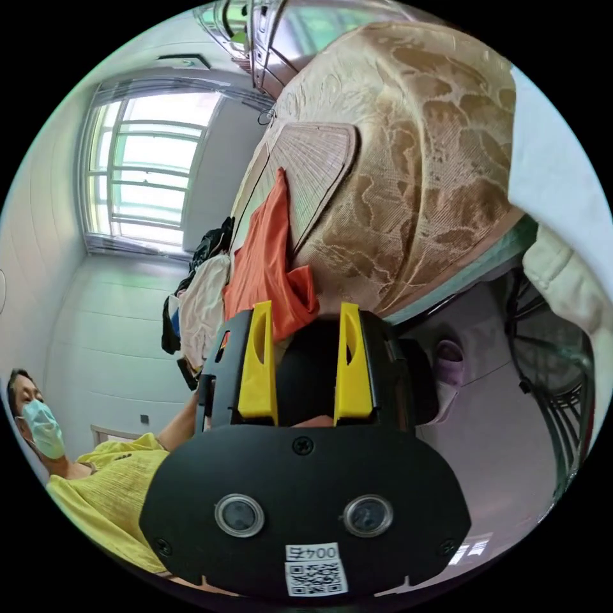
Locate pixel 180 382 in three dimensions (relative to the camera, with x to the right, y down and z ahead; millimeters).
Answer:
(-1752, 983, 1965)

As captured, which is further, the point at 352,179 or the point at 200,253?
the point at 200,253

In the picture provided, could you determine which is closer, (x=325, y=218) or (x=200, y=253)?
(x=325, y=218)

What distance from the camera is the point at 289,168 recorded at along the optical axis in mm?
345

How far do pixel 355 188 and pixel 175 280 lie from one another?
3.38 m

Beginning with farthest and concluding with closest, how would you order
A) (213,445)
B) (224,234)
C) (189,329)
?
(224,234) → (189,329) → (213,445)

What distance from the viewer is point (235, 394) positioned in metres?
0.07

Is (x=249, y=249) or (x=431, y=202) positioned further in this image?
(x=249, y=249)

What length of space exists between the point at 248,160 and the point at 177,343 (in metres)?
2.19

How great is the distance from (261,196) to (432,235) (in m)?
0.64

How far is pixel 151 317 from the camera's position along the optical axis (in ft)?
6.87

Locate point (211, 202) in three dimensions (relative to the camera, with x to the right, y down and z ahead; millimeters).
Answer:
(-1370, -1537, 2051)

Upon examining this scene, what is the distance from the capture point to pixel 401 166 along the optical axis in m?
0.12

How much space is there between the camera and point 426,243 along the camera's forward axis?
13.1cm

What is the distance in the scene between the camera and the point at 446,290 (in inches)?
7.20

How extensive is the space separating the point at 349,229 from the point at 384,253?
0.04 m

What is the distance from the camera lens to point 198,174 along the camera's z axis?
5.453 ft

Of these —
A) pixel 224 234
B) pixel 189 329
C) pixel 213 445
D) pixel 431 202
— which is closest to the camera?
pixel 213 445

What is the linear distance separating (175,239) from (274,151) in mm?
2873

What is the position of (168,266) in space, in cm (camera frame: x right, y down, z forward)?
(-249.4, -79.5, 257.2)

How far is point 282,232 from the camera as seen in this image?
27.1 cm

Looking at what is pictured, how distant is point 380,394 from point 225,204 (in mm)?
2852

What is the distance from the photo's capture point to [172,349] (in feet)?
3.63
